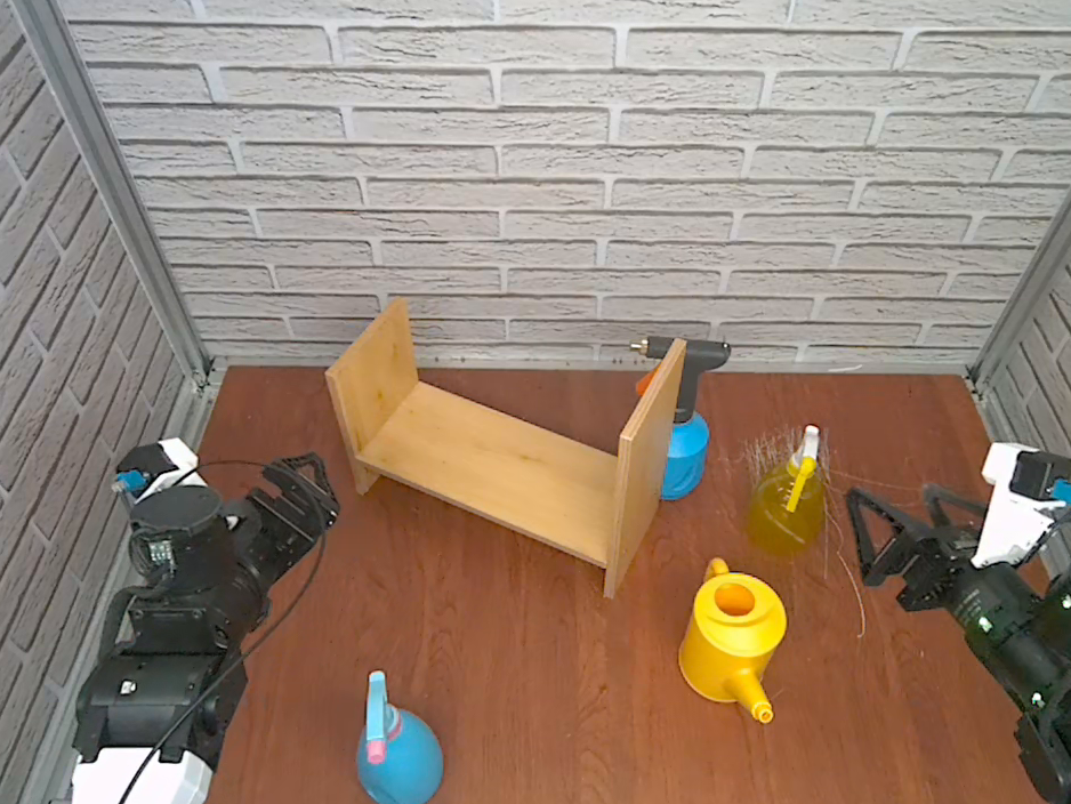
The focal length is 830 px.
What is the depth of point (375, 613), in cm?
98.1
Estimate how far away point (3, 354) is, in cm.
82.6
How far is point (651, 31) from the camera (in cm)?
88.8
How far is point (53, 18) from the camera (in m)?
0.864
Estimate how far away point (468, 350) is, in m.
1.251
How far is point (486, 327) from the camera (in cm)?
122.0
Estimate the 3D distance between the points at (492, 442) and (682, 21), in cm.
52.5
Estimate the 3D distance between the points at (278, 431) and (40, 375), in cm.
32.3
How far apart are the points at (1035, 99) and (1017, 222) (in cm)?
17.3
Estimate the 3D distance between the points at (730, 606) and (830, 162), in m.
0.561
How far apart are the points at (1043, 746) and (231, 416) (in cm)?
102.9
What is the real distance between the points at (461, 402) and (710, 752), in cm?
52.0
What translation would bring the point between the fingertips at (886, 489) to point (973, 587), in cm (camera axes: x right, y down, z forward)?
2.6, 6.7, -9.2
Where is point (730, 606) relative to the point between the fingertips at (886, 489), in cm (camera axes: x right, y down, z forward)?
-9.8, 13.0, 15.9
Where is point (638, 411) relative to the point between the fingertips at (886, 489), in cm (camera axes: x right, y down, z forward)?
-20.1, -6.9, 8.2
